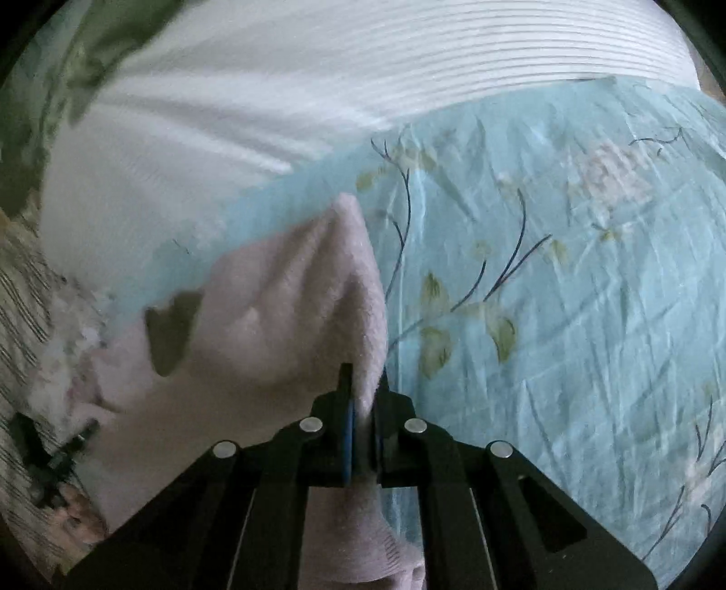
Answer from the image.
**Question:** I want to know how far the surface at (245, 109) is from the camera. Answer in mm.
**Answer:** Roughly 252 millimeters.

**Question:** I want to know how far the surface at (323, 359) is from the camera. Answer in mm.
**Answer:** Roughly 153 millimeters.

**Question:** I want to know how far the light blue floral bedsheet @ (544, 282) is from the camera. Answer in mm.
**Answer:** Roughly 146 millimeters.

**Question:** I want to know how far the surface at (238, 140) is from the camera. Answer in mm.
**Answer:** Roughly 284 millimeters.

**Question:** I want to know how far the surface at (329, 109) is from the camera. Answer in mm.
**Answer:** Roughly 257 millimeters.

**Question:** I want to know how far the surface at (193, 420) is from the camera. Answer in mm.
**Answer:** Roughly 207 millimeters.

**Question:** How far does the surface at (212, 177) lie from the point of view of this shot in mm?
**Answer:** I'd estimate 325 millimeters.

